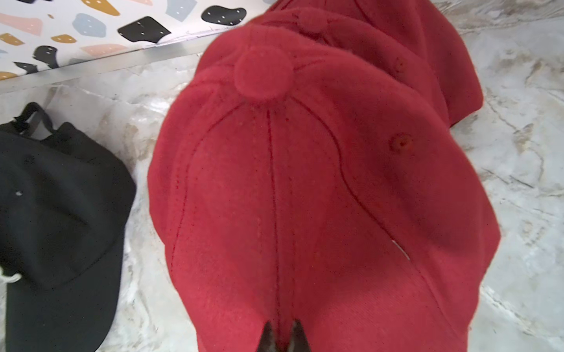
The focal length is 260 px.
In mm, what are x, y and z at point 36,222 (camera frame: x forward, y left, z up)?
(232, 216, -39)

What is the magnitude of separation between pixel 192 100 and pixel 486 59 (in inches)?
9.35

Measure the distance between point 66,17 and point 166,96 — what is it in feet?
0.432

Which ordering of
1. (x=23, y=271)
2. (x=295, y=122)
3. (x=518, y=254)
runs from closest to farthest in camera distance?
(x=295, y=122), (x=518, y=254), (x=23, y=271)

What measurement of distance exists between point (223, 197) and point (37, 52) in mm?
416

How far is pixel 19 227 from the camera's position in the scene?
0.230 m

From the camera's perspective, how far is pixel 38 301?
28.1cm

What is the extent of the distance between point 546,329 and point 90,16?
48.5 centimetres

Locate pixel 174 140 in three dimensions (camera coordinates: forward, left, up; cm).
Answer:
(11.1, 4.5, 1.4)

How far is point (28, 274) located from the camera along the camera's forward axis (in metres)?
0.255

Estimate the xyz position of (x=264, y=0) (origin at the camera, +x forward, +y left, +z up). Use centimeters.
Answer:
(26.8, 1.7, 16.2)

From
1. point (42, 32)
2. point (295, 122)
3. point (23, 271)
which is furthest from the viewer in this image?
point (42, 32)

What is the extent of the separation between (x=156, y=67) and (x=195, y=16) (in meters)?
0.069

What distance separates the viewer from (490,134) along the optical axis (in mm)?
208

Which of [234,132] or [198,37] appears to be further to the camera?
[198,37]

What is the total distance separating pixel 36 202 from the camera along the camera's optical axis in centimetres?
22.7

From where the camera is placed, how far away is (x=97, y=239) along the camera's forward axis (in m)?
0.260

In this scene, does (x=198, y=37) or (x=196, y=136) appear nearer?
(x=196, y=136)

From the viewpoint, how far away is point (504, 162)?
0.203 metres

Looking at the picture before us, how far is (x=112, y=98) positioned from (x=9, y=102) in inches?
7.03

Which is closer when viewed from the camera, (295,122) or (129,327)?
(295,122)

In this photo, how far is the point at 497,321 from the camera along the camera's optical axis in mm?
191

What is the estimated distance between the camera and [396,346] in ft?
0.332
